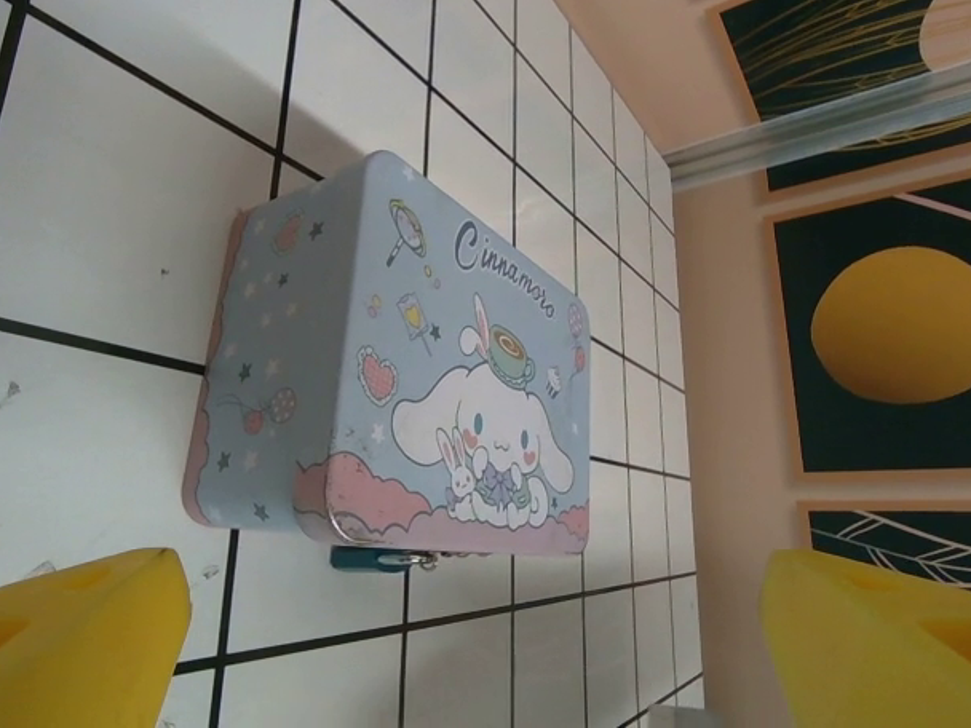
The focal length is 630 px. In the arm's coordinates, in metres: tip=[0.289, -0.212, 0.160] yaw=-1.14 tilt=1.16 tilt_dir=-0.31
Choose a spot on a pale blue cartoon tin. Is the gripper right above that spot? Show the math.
Pale blue cartoon tin: pixel (395, 396)
Spot straight below the gripper: (17, 552)
Gap right in the picture ≈ 0.069 m
Gap up in the picture ≈ 0.047 m
Picture right, in the arm's axes = (cos(yaw), sin(yaw)) = (cos(-1.14), sin(-1.14)) = (0.418, -0.909)
Picture up, in the arm's axes = (-sin(yaw), cos(yaw)) = (0.909, 0.418)
Move = gap right × picture right + gap up × picture up = 0.069 × (0.418, -0.909) + 0.047 × (0.909, 0.418) = (0.072, -0.043) m
Target = tip + move = (0.289, -0.212) + (0.072, -0.043) = (0.361, -0.255) m
Distance to move = √(0.072² + (-0.043)²) = 0.084 m
Lined up (within 0.02 m)? 0.084 ≥ 0.02, so no
